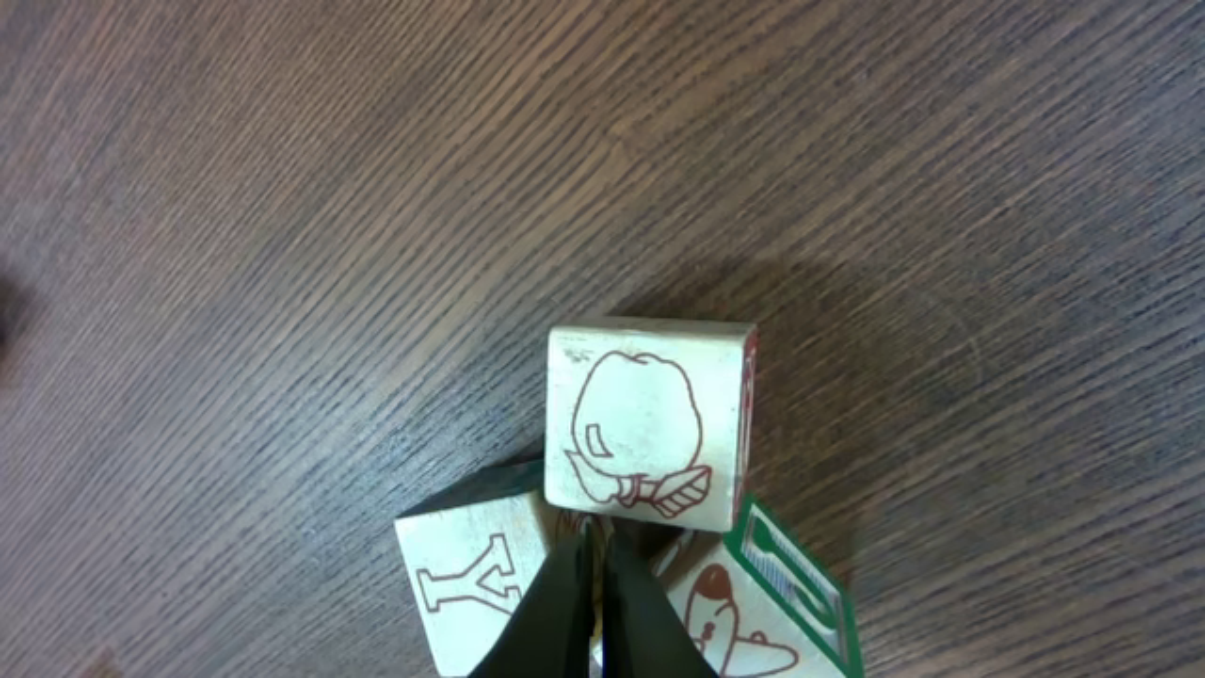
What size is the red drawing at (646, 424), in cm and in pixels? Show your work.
Actual size ≈ 2.4 cm
Edge pixels: (629, 507), (660, 358)
Size in the image = sqrt((660 - 629)^2 + (507 - 358)^2) = 152 px
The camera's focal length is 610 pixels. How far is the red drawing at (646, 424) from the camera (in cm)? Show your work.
Depth = focal length * actual size / size in the image = 610 * 2.4 / 152 = 9.6 cm
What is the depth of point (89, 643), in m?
0.19
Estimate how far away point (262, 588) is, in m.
0.16
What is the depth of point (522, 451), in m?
0.13
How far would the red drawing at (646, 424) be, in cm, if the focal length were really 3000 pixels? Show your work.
Depth = focal length * actual size / size in the image = 3000 * 2.4 / 152 = 47.4 cm
